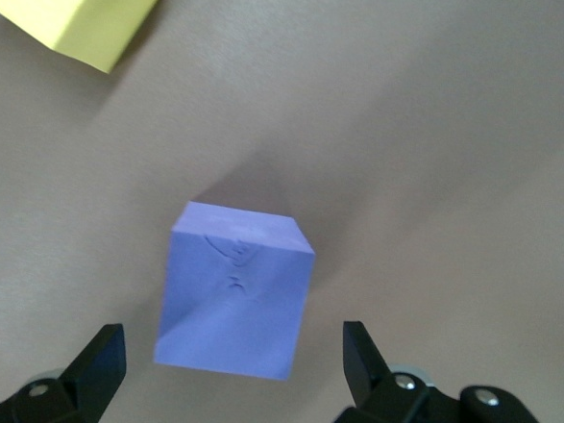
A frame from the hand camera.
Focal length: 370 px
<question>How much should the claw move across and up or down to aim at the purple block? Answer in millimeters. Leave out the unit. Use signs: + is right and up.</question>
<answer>(3, 32)</answer>
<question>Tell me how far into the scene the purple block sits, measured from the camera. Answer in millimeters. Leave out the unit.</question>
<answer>154</answer>
